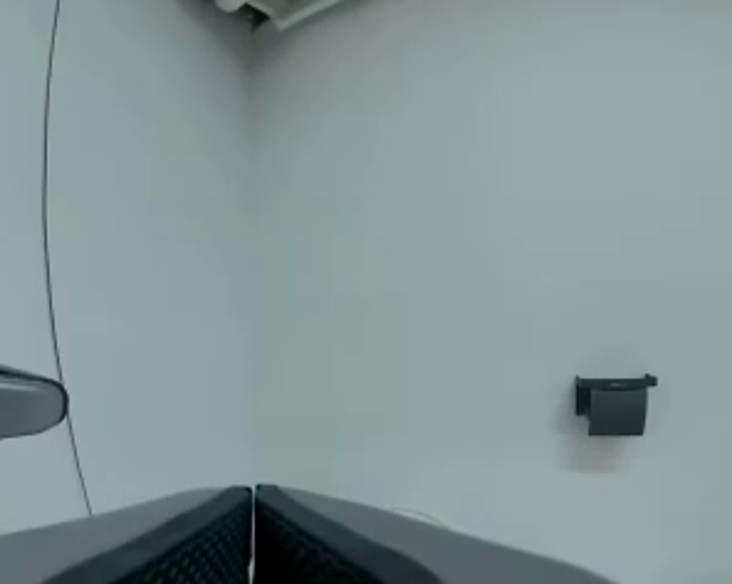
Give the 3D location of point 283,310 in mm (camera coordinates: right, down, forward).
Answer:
(-290, 66, 1301)

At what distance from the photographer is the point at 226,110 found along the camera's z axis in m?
1.301

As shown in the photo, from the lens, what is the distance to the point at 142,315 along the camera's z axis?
88.5cm

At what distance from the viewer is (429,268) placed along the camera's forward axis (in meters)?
1.117

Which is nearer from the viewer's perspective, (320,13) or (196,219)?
(196,219)

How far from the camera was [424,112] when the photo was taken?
117.8cm

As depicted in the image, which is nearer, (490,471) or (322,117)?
(490,471)

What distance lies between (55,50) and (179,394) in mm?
1046

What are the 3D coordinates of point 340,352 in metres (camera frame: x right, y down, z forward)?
(-0.079, 0.194, 1.194)

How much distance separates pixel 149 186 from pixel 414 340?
90.0 centimetres

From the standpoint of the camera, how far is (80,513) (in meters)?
0.636

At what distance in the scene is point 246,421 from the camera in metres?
1.237

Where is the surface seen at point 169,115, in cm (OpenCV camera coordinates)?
(-60.7, -59.0, 103.3)

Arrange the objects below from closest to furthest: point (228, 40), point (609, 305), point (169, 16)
1. point (609, 305)
2. point (169, 16)
3. point (228, 40)

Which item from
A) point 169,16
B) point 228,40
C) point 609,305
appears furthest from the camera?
point 228,40

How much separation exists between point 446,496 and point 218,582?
1086mm

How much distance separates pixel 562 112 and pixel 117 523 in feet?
4.139

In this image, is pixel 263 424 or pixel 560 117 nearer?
pixel 560 117

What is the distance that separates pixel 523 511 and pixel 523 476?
0.096m

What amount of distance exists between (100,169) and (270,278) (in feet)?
2.301

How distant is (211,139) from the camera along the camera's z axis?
3.959ft

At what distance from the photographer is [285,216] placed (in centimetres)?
134.6

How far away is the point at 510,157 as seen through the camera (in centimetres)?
105.7
